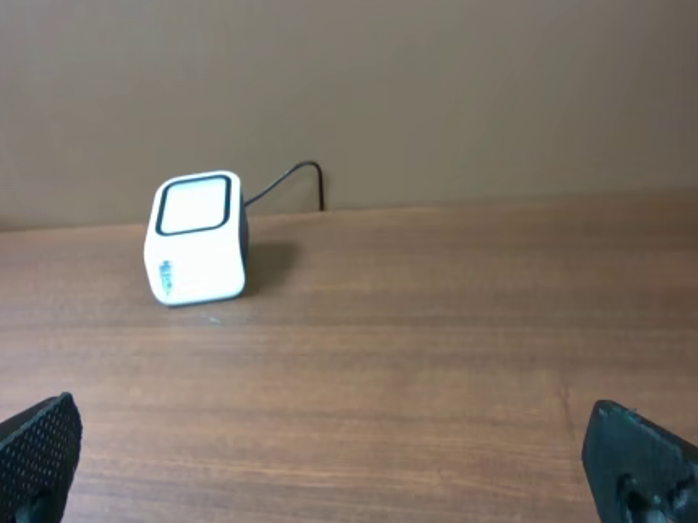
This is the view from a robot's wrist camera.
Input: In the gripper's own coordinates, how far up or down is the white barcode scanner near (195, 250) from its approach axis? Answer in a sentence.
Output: In the gripper's own frame, the vertical correction needed to align with the white barcode scanner near (195, 250) is 141mm down.
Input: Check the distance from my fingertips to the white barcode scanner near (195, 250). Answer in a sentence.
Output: From the end effector fingertips to the white barcode scanner near (195, 250) it is 400mm.
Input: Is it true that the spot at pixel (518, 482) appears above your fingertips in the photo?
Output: No.
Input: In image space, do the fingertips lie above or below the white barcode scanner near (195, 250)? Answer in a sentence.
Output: The fingertips appear below the white barcode scanner near (195, 250) in the image.
